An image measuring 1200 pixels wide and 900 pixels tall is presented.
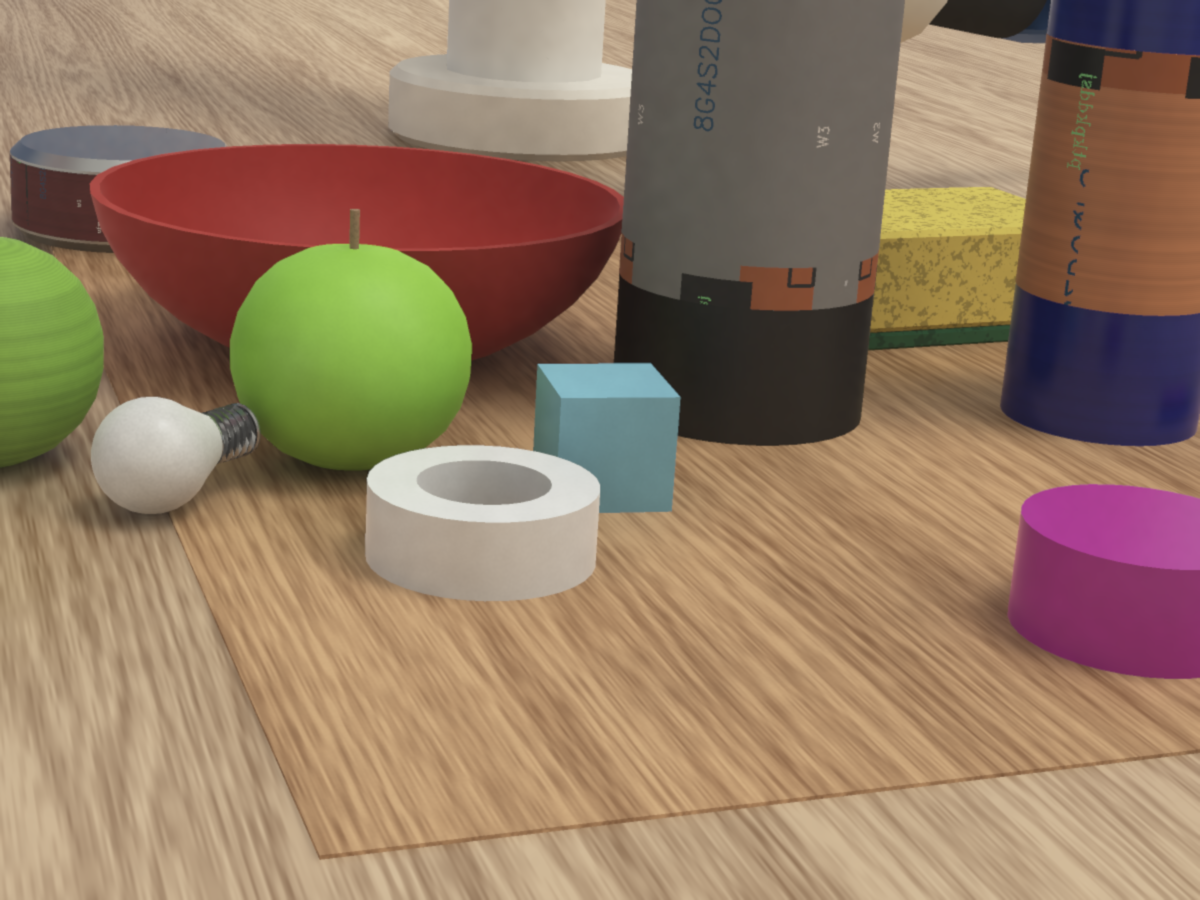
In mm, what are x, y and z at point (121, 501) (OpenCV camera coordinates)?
(-115, 12, 491)

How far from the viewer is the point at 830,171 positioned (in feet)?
1.842

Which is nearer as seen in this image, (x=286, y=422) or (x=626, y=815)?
(x=626, y=815)

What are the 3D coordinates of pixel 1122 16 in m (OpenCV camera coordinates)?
(0.146, -0.121, 0.569)

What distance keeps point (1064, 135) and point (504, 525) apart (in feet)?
0.761

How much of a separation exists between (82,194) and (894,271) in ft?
0.980

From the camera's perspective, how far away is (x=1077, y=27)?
579mm

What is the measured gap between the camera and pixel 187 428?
1.608 ft

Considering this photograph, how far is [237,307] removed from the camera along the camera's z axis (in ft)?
1.916

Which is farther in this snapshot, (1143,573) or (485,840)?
(1143,573)

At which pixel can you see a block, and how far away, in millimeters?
(612, 430), 513 millimeters

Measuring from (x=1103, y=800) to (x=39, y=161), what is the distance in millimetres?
506

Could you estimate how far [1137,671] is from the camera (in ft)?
1.447

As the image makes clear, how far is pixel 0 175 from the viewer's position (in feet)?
2.918

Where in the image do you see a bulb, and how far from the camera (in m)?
(166, 450), 0.485 m

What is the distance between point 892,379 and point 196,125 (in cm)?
50.8

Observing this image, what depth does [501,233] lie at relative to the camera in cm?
70.7

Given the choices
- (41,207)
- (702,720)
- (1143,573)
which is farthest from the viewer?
(41,207)

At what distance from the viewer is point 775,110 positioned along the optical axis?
0.552 meters
